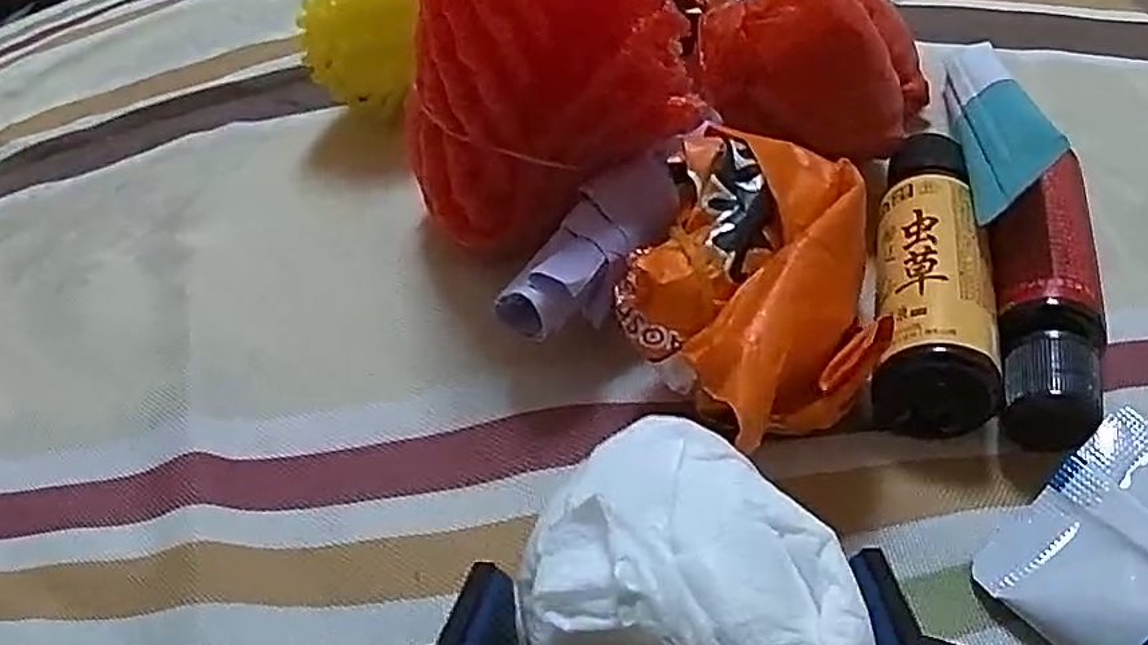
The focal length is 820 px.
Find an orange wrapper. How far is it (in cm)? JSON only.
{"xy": [779, 352], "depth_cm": 11.5}
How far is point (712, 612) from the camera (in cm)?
8.4
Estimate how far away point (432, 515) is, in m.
0.14
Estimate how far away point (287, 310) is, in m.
0.17
